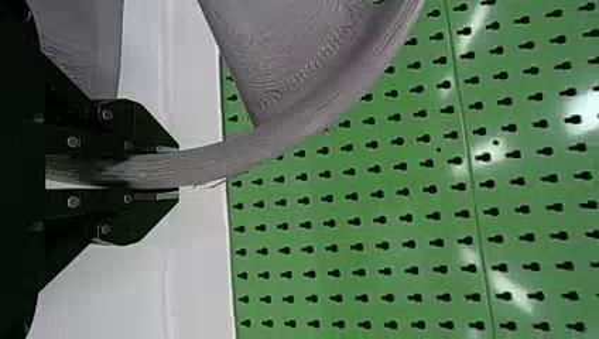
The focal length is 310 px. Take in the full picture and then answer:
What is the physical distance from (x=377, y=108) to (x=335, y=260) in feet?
1.03

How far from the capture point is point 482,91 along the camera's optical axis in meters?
0.56

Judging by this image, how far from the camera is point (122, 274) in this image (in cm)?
39.3

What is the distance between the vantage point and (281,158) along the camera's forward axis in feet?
2.16

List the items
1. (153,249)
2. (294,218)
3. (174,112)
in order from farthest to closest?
1. (294,218)
2. (174,112)
3. (153,249)

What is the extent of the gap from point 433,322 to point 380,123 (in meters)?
0.38

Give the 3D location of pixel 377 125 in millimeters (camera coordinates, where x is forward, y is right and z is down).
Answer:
(608, 153, -94)

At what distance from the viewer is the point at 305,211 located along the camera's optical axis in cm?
62.9

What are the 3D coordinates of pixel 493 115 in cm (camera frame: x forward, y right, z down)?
(55.3, 35.2, -10.5)

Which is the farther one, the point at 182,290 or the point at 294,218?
the point at 294,218

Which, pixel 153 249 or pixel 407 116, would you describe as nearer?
pixel 153 249

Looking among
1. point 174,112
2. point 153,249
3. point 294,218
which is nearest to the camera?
point 153,249

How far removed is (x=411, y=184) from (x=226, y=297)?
1.433 feet

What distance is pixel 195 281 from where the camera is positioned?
0.54 meters

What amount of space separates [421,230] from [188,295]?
0.43 meters

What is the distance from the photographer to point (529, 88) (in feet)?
1.78

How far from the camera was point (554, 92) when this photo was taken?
1.744 feet

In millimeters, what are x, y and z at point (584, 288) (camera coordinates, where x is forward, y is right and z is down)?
(490, 459, 189)

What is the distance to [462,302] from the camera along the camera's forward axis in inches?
21.06

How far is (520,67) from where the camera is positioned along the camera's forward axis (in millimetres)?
549

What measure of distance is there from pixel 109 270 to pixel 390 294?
47.3 centimetres

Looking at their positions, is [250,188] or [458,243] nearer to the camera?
[458,243]

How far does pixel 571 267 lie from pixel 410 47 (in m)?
0.48
